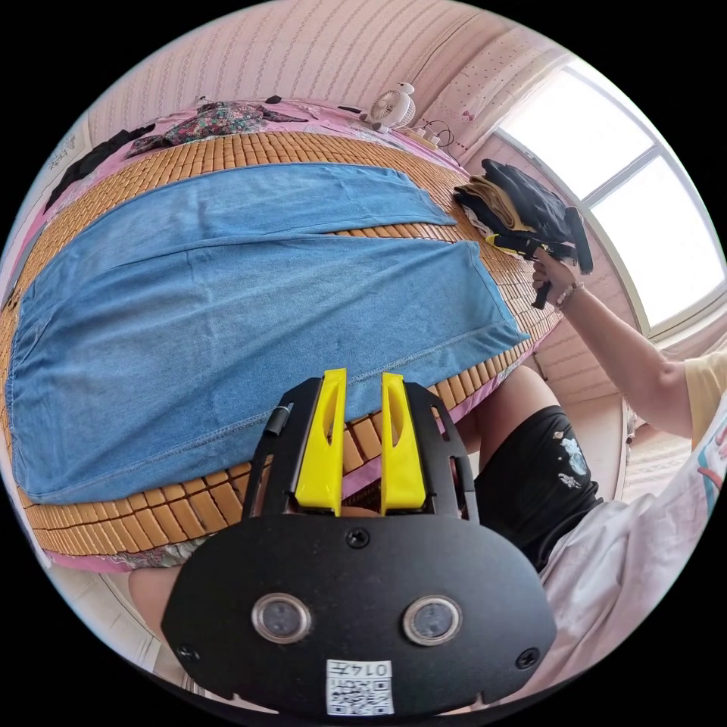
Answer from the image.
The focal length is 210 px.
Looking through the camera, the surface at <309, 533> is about 4.6 cm away.
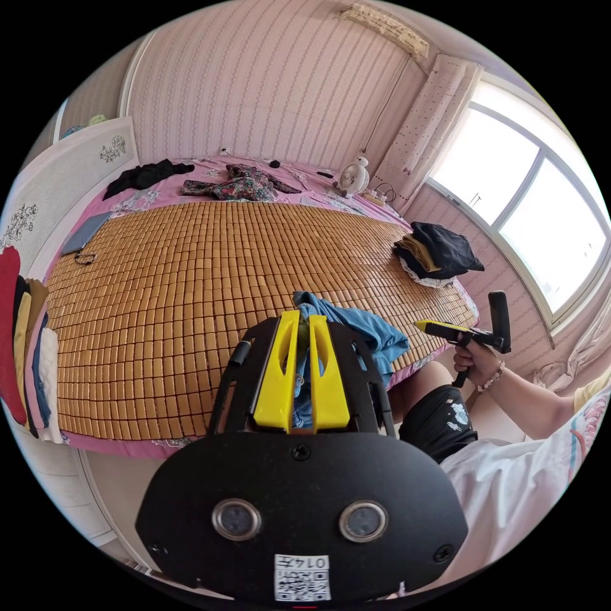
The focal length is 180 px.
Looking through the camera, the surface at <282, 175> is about 111.0 cm away.
